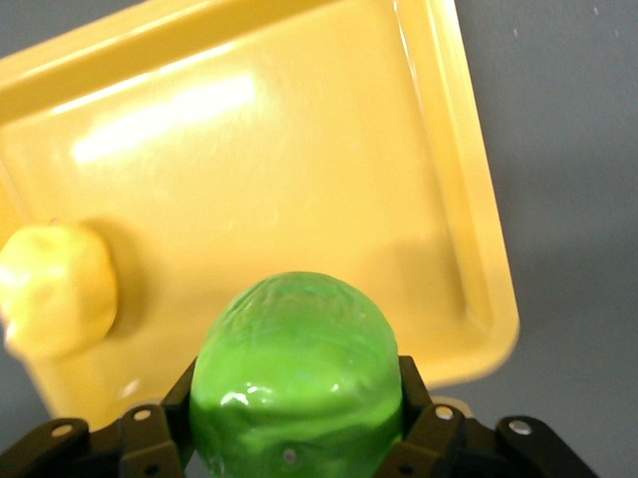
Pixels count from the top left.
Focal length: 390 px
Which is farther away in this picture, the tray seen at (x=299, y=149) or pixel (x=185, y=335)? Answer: pixel (x=185, y=335)
